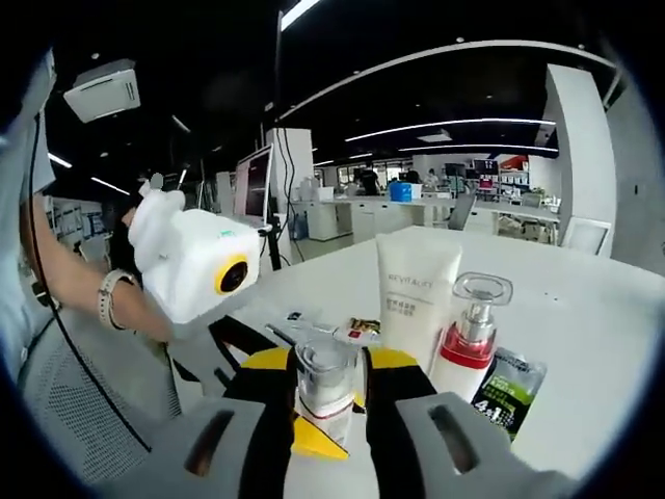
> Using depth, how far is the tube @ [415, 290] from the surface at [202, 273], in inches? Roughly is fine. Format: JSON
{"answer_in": 5}
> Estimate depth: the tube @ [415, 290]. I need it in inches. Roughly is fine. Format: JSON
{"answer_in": 5}
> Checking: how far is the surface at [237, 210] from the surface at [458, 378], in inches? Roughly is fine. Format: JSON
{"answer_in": 34}
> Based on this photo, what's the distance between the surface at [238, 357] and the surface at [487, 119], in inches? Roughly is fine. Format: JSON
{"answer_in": 205}
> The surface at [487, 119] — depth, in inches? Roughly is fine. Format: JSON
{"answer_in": 119}
